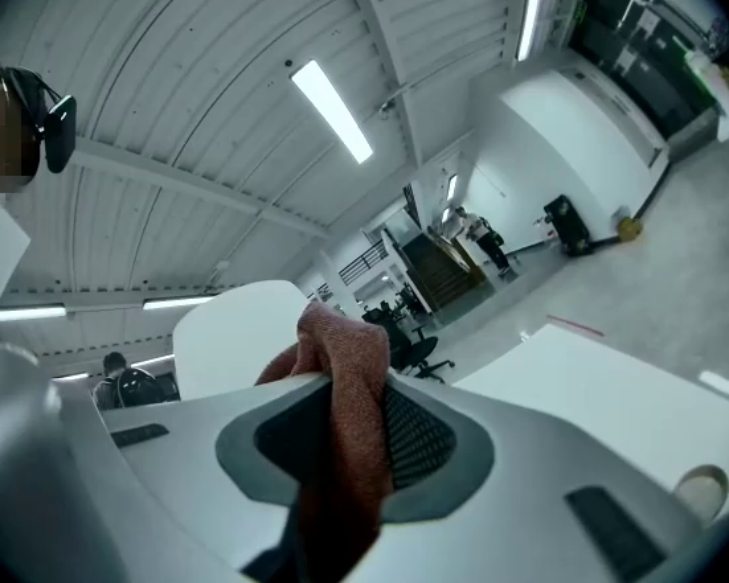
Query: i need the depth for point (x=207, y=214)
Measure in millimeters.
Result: Approximately 1780 millimeters.
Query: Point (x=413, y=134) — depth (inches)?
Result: 85.1 inches, roughly.
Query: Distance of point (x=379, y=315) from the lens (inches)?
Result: About 105.1 inches.
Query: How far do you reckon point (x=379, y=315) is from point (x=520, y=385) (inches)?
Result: It comes to 91.8 inches.
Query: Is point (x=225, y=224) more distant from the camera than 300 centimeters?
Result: no
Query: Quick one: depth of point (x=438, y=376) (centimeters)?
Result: It's 231.3 centimeters away.
